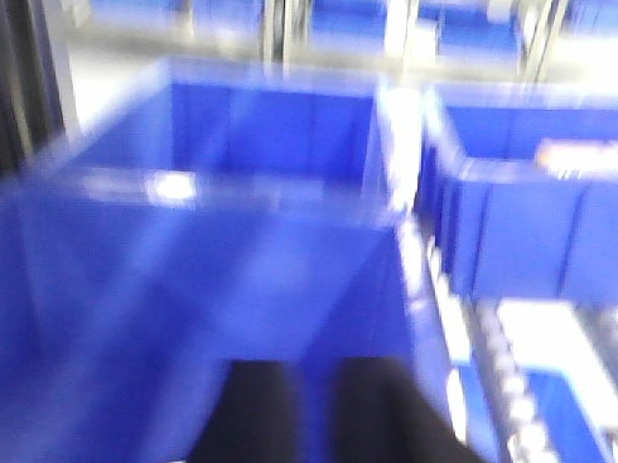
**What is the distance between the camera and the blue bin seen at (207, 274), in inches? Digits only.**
21.8

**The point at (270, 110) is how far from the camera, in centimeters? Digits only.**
94.2

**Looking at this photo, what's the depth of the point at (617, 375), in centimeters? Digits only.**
69.0

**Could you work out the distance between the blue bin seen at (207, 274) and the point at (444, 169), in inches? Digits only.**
11.7

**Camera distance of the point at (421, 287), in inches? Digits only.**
17.4

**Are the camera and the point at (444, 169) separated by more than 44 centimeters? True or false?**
true

